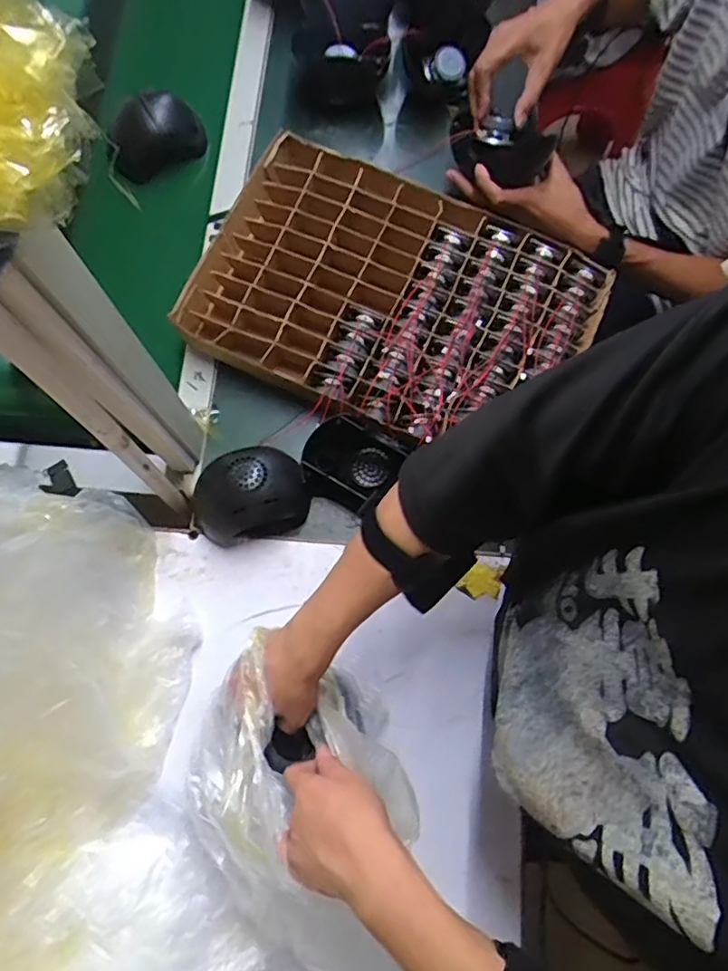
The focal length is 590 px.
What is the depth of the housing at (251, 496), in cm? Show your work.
Edge pixels: (192, 498), (311, 498)
Actual span ≈ 13.3 cm
Apparent span = 311 - 192 = 119 px
Distance from the camera = focal length * actual span / apparent span = 590 * 13.3 / 119 = 65.9 cm
